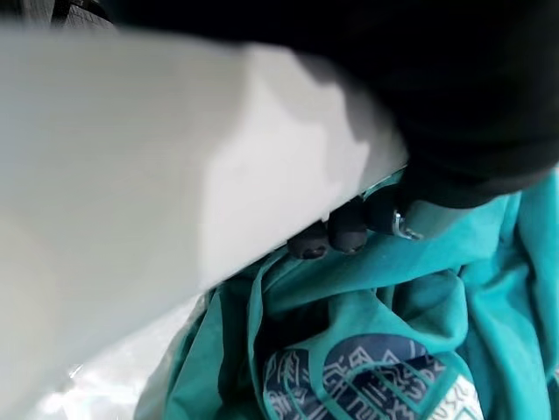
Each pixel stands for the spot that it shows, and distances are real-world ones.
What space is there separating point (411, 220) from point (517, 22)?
0.053 m

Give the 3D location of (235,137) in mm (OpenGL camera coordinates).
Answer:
(-8, 12, -48)

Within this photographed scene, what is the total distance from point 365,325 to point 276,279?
4.4 cm

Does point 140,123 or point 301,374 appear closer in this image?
point 140,123

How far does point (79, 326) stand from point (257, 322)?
8.1cm

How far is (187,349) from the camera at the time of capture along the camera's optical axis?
0.143 metres

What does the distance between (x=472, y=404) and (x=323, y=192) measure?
3.72 inches

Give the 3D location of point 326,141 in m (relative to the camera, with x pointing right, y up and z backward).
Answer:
(0.010, 0.015, -0.060)

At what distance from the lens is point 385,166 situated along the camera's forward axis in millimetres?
76

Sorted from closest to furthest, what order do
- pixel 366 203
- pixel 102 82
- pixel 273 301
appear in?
pixel 102 82
pixel 366 203
pixel 273 301

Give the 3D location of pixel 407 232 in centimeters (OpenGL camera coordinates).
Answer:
(4.0, -0.7, -8.4)

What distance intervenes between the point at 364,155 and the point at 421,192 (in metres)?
0.019

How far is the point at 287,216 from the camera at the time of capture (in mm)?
62

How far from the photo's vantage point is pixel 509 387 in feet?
0.330

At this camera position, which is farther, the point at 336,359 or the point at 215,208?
the point at 336,359

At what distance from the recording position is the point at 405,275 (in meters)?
0.107

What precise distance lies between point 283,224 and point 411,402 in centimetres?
7.9

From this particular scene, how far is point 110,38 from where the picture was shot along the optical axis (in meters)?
0.038

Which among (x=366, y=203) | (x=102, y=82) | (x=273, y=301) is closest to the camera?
(x=102, y=82)

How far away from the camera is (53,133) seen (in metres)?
0.037

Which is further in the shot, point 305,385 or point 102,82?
point 305,385

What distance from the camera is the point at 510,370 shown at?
102mm

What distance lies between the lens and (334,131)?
2.36 inches
